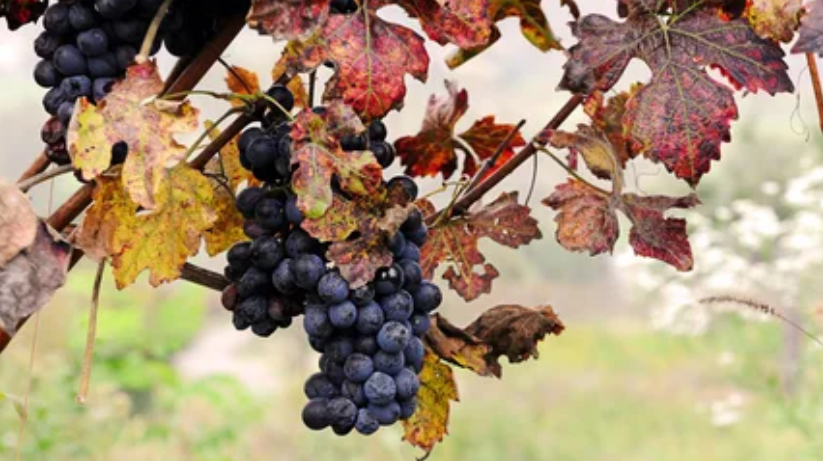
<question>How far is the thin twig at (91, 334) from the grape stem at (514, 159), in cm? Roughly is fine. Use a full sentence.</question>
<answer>The real-world distance between the thin twig at (91, 334) and the grape stem at (514, 159) is approximately 25 cm.</answer>
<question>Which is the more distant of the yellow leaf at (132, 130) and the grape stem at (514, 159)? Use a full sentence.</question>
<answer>As for the yellow leaf at (132, 130) and the grape stem at (514, 159), the farther away is the grape stem.</answer>
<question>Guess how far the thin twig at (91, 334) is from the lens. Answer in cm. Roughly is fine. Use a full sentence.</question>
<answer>The thin twig at (91, 334) lies at roughly 85 cm from the camera.</answer>
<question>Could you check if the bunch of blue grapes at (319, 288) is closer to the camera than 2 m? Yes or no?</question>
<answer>Yes.</answer>
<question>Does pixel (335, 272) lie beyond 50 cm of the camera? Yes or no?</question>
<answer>Yes.</answer>
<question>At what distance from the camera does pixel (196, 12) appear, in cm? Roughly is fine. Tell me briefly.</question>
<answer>Pixel (196, 12) is at a depth of 85 cm.</answer>
